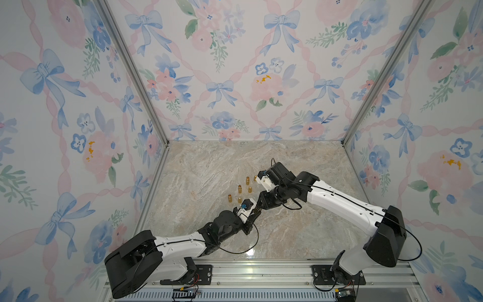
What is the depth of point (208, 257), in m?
0.803
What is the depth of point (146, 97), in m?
0.997
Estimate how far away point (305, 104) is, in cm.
106.4
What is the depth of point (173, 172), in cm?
108.3
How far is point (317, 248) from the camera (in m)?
0.826
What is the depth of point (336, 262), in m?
0.665
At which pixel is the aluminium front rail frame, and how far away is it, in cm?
(306, 281), 74.3 cm
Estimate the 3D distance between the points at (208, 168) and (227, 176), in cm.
12.7
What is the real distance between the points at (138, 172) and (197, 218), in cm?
38.8
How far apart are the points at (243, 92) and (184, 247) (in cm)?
79.5
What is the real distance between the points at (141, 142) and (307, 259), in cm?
99.2
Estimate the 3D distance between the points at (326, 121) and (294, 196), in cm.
77.1
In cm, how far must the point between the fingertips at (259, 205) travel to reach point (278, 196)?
14.7
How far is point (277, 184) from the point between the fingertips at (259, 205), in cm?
18.4
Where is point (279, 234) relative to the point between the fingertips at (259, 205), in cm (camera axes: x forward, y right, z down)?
8.7, 10.0, 15.3
